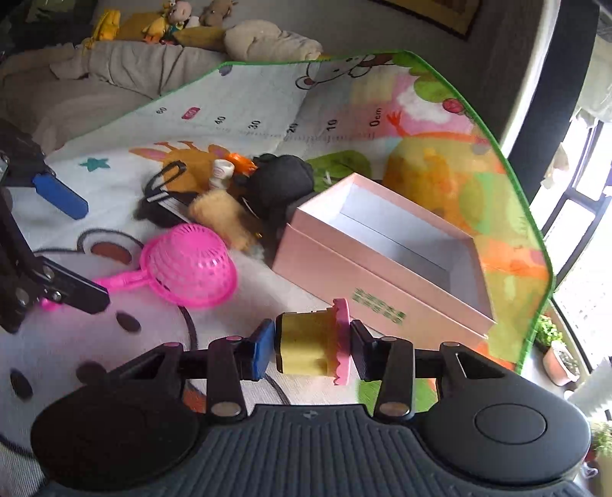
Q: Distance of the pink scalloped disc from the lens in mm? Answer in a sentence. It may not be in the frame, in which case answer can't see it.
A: Relative to the camera, the pink scalloped disc sits at a depth of 132 mm.
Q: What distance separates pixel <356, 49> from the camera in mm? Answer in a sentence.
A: Pixel <356, 49> lies at roughly 1039 mm from the camera.
